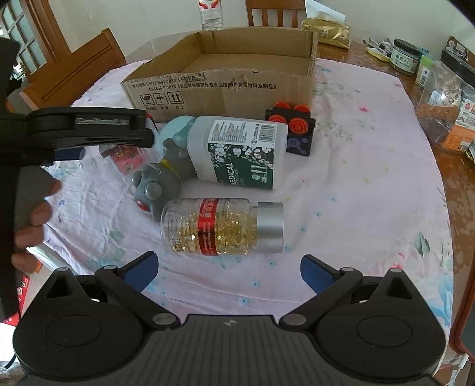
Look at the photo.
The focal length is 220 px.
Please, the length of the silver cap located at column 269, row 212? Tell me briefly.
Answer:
My estimate is 3.7 cm.
